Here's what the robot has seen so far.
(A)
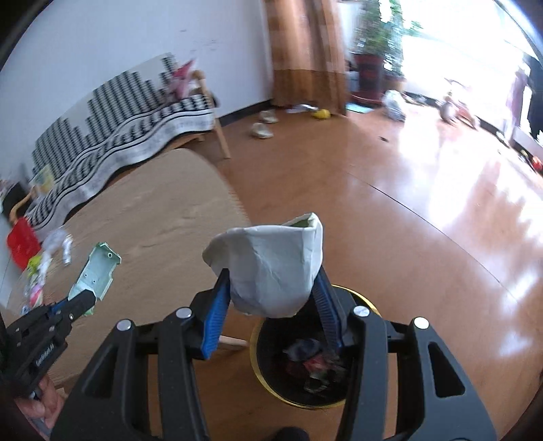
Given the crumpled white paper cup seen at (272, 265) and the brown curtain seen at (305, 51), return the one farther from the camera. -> the brown curtain
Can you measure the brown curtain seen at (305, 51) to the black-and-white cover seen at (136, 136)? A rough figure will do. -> around 1.66 m
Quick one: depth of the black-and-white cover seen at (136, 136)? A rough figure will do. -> around 0.89 m
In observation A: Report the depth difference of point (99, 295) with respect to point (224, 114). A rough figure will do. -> around -1.71 m
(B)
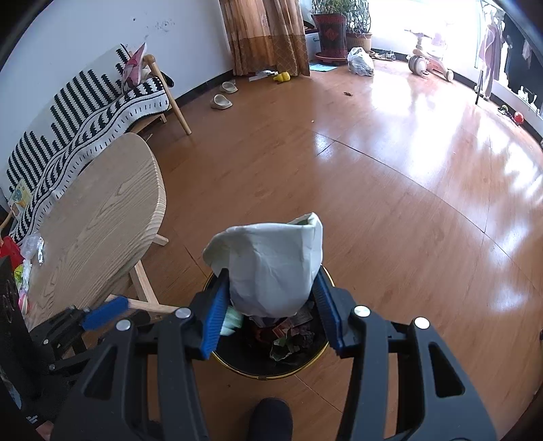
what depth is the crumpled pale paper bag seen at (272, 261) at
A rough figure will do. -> around 0.10 m
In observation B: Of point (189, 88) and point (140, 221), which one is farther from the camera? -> point (189, 88)
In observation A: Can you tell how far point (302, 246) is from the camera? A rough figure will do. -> around 0.10 m
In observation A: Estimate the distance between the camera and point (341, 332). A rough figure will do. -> around 0.07 m
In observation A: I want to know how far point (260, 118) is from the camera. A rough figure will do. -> around 1.81 m
